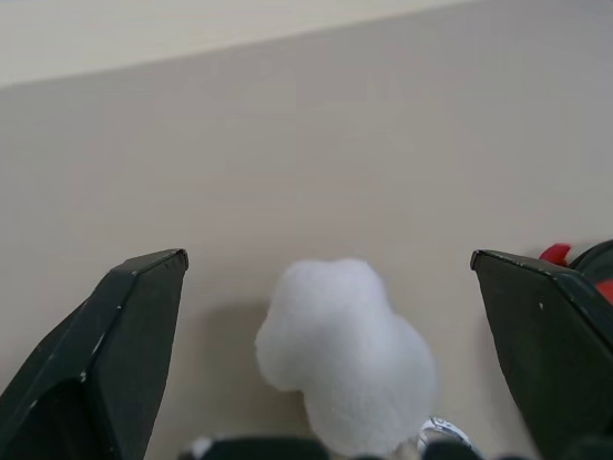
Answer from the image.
Tell me the distance from the viewpoint to the spot at x=50, y=334. Answer in mm. No need to be exact.
Around 64 millimetres.
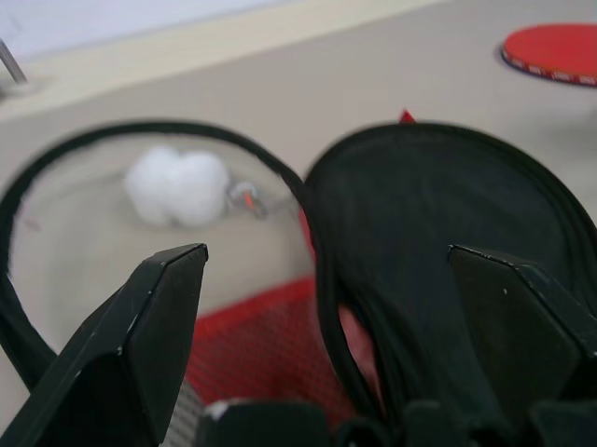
Tell me the distance from the viewpoint to the spot at x=483, y=194. Answer in mm. No need to be exact.
Around 237 millimetres.
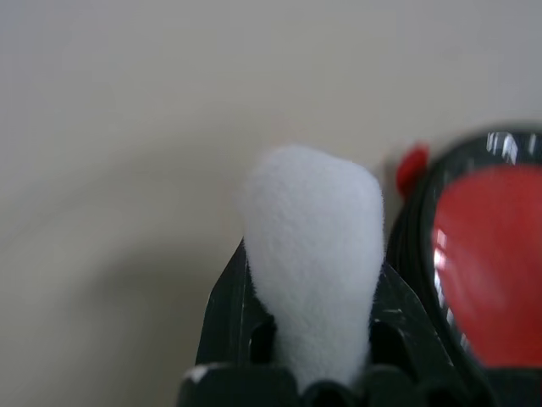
Tell me the distance from the viewpoint to the spot at x=466, y=165. Answer in mm. No need to be exact.
Around 157 millimetres.
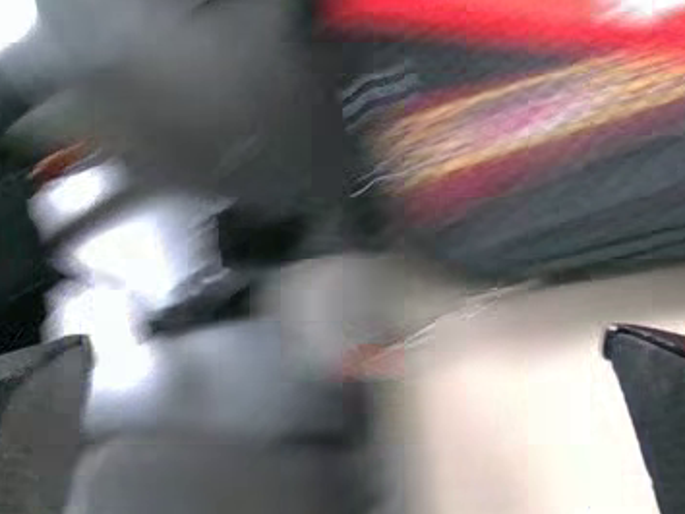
Tell me the distance from the viewpoint to the spot at x=386, y=134. Answer in mm. No need to be exact.
Around 215 millimetres.
